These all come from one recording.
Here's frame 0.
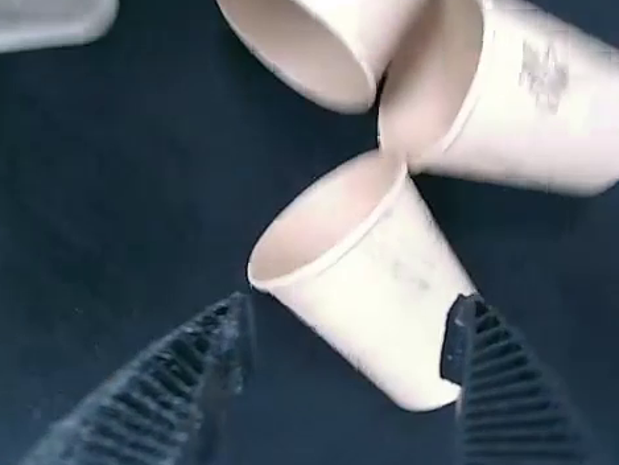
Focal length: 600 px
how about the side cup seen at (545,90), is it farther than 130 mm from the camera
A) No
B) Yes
B

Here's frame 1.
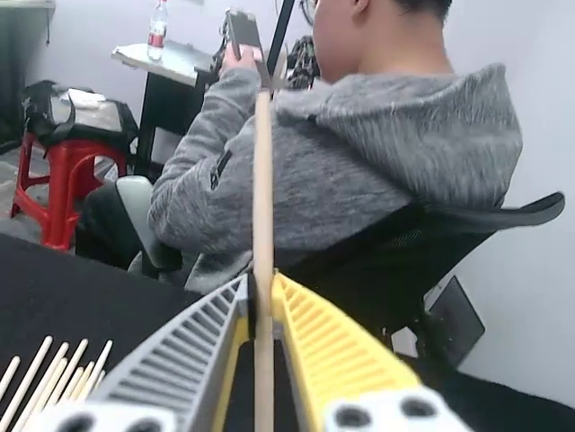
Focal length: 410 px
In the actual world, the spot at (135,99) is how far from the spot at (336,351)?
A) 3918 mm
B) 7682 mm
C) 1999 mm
C

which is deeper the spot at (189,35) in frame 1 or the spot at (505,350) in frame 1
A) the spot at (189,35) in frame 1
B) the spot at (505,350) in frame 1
A

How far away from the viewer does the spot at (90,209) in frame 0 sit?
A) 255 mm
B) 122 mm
A

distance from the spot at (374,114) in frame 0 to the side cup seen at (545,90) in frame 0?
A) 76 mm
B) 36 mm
A

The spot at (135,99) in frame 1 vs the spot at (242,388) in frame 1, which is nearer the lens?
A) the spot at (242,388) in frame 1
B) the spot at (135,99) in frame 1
A

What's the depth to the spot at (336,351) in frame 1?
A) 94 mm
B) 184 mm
A

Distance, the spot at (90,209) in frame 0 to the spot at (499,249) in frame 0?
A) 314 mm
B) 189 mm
B

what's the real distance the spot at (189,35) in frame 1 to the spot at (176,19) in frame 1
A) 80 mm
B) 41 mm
A

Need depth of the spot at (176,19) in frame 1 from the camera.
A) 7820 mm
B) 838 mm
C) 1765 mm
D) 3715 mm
C

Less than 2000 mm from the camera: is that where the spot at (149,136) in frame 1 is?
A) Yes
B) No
A

